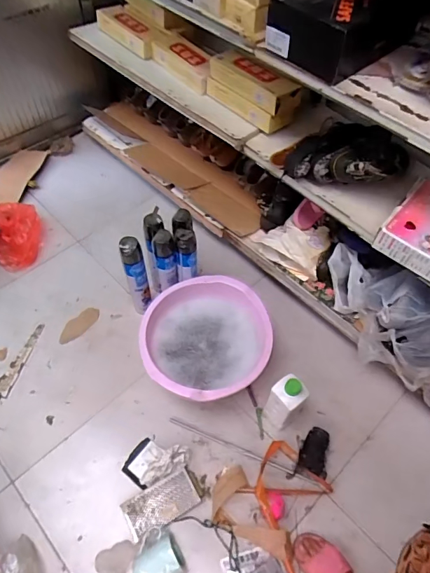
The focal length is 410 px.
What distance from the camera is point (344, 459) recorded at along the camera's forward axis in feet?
3.704

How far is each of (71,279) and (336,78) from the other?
100.7 cm

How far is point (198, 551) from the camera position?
1.023 metres

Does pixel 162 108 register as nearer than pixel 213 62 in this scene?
No

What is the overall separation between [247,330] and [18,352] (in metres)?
0.709

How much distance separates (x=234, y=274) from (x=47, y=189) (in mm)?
786

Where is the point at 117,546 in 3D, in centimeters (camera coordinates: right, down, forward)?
(-24.0, 63.9, 100.4)

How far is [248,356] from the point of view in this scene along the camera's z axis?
1232 mm

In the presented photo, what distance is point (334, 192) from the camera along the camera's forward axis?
3.526 feet

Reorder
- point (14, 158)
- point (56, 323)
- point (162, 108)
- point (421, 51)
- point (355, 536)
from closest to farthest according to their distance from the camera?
1. point (421, 51)
2. point (355, 536)
3. point (56, 323)
4. point (162, 108)
5. point (14, 158)

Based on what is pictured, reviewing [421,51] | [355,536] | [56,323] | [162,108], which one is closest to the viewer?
[421,51]

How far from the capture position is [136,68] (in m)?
1.279

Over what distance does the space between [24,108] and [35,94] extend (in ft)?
0.237

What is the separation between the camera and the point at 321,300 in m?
1.290

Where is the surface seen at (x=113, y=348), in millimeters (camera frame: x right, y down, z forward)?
(-320, 195, 1285)

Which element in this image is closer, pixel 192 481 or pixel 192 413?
pixel 192 481

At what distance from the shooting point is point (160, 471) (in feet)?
3.533

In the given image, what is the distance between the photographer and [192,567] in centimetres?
100.4

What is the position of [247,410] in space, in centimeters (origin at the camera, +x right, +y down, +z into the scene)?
(9.4, 35.8, 118.3)

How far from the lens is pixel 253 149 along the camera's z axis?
1.171m

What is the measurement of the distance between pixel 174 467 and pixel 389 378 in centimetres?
66.5

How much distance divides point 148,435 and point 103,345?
318mm

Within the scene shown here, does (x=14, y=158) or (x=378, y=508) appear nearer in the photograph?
(x=378, y=508)
